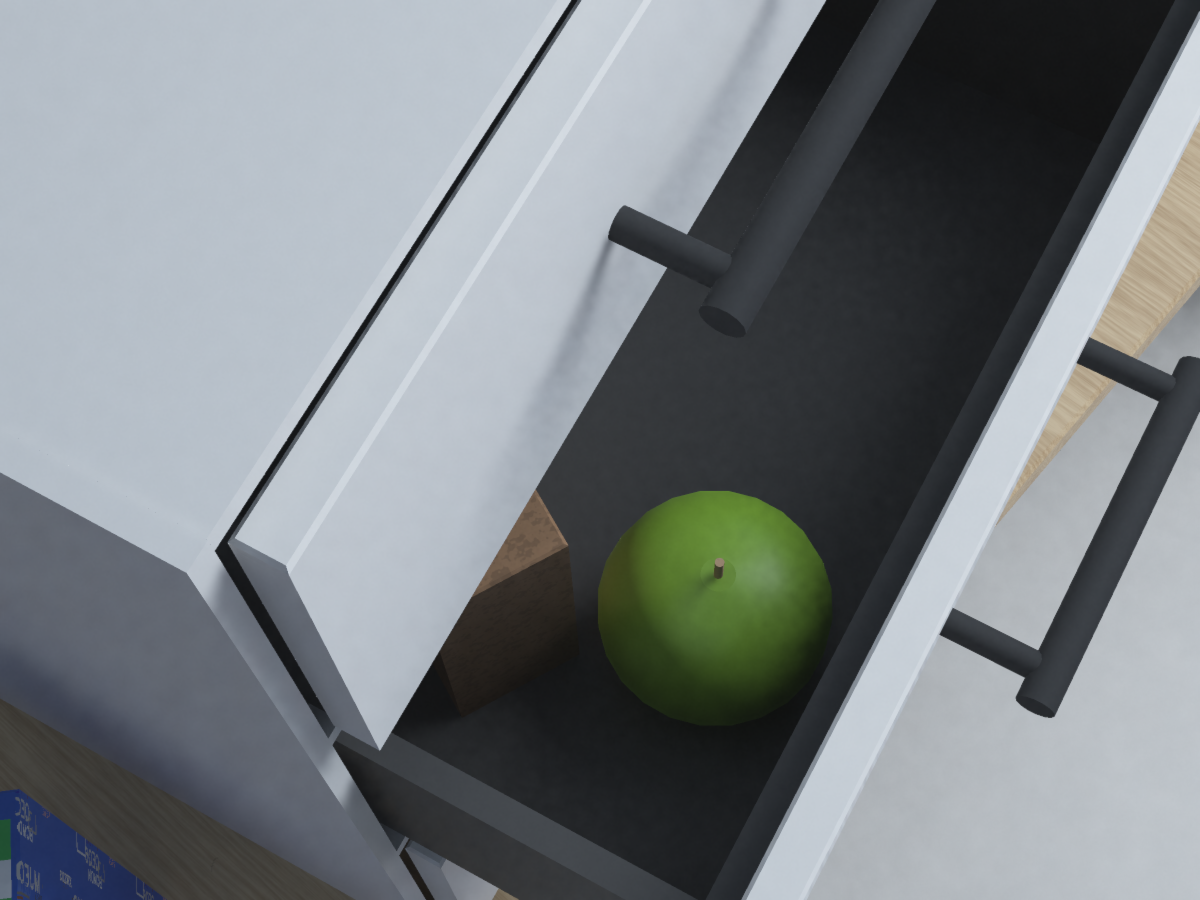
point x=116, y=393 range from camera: 13 inches
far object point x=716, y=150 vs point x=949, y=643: Point x=949, y=643
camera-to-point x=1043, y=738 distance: 62 inches
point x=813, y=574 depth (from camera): 22 inches
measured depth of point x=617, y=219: 17 inches
